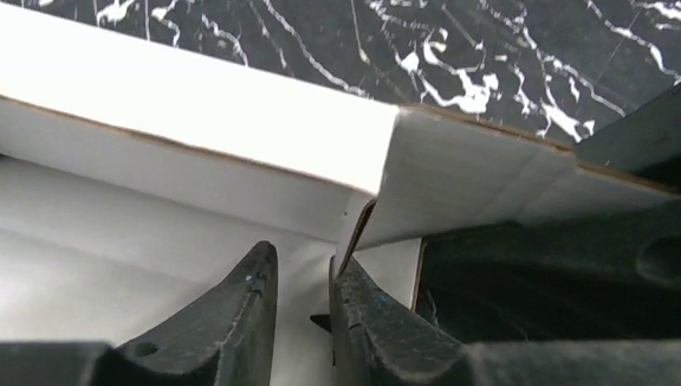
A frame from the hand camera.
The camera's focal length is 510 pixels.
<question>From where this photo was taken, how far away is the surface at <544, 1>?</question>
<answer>The image puts the surface at <544, 1> at a depth of 24.4 cm.</answer>
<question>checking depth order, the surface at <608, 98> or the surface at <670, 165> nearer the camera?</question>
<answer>In the depth comparison of the surface at <608, 98> and the surface at <670, 165>, the closer one is the surface at <670, 165>.</answer>
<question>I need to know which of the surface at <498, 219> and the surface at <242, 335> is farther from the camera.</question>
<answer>Between the surface at <498, 219> and the surface at <242, 335>, the one lying at greater depth is the surface at <498, 219>.</answer>
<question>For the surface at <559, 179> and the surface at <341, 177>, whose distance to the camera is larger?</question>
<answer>In this photo, of the surface at <559, 179> and the surface at <341, 177>, the more distant one is the surface at <559, 179>.</answer>
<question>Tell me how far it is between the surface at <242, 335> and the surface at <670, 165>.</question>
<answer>The surface at <670, 165> lies at a distance from the surface at <242, 335> of about 8.7 cm.</answer>
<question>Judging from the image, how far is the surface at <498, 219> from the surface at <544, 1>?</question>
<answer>The surface at <544, 1> lies at a distance from the surface at <498, 219> of about 16.1 cm.</answer>
